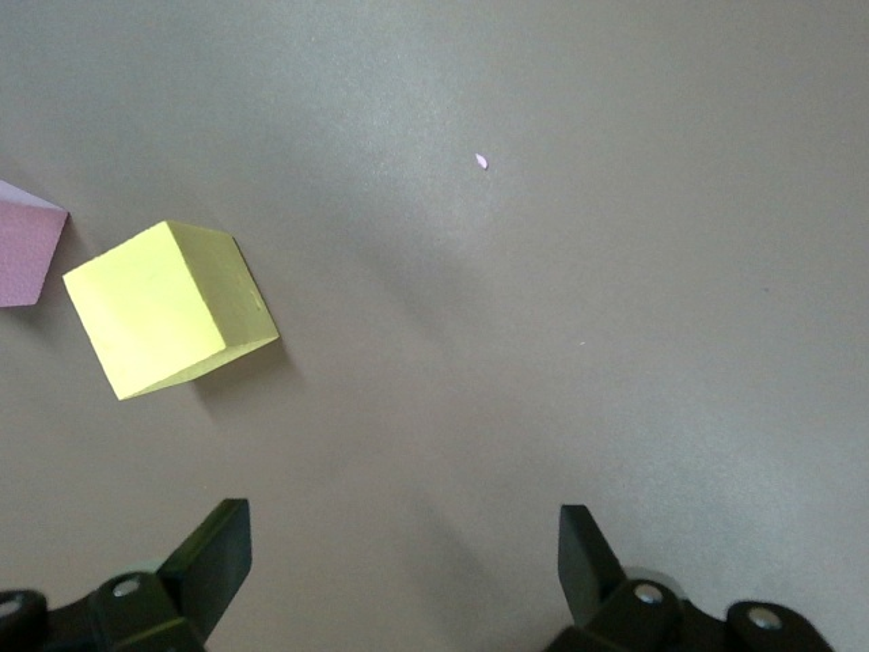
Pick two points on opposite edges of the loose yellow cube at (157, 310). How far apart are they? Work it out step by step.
Actual size ≈ 8.2 cm
Edges: (91, 342), (248, 267)
Size in pixels = √((248 - 91)² + (342 - 267)²) = 174 px
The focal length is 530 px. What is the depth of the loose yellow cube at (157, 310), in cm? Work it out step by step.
Distance from the camera = focal length × actual size / size in pixels = 530 × 8.2 / 174 = 25.0 cm
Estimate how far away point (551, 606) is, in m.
0.287
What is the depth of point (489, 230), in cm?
27.3
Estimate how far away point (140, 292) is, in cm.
23.5
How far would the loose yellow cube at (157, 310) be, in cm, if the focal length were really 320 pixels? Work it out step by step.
Distance from the camera = focal length × actual size / size in pixels = 320 × 8.2 / 174 = 15.1 cm
